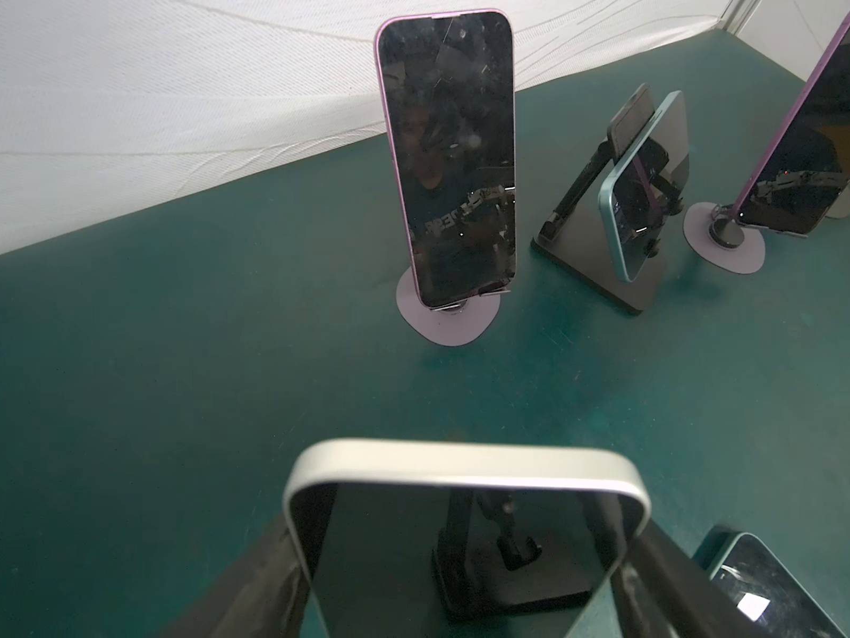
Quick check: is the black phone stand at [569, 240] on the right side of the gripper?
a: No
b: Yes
b
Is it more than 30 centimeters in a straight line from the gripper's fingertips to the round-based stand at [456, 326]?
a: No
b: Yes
a
